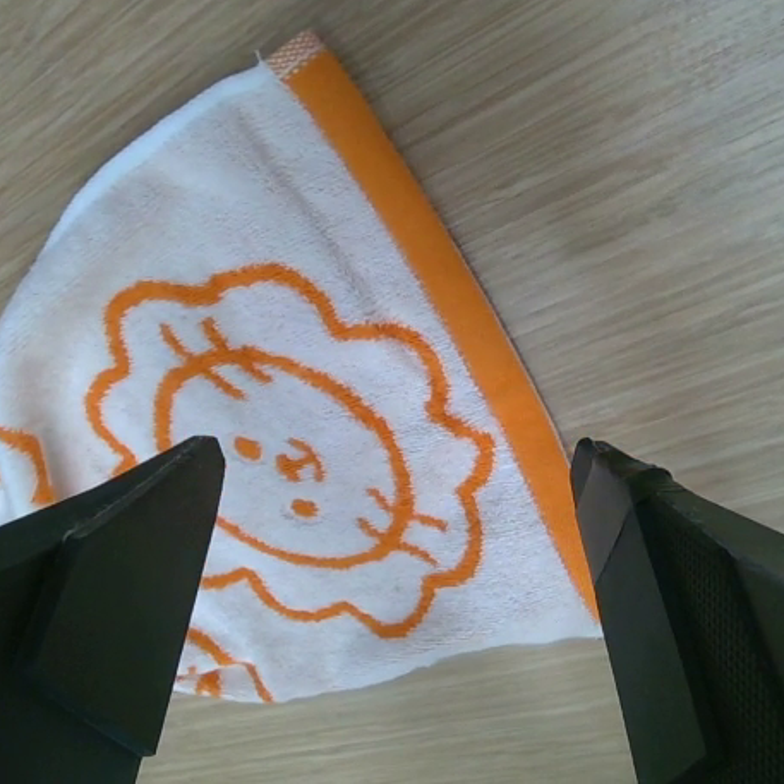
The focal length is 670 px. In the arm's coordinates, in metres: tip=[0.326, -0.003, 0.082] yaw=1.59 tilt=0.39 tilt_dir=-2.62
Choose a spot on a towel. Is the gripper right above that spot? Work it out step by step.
Towel: pixel (253, 282)
Spot straight below the gripper: (439, 322)
Gap right in the picture ≈ -0.059 m
Gap up in the picture ≈ 0.008 m
Picture right, in the arm's axes = (cos(yaw), sin(yaw)) = (cos(1.59), sin(1.59)) = (-0.019, 1.000)
Picture up, in the arm's axes = (-sin(yaw), cos(yaw)) = (-1.000, -0.019)
Move = gap right × picture right + gap up × picture up = -0.059 × (-0.019, 1.000) + 0.008 × (-1.000, -0.019) = (-0.007, -0.059) m
Goal = tip + move = (0.326, -0.003) + (-0.007, -0.059) = (0.319, -0.062) m
Distance to move = √((-0.007)² + (-0.059)²) = 0.059 m
Lined up (within 0.02 m)? 0.059 ≥ 0.02, so no
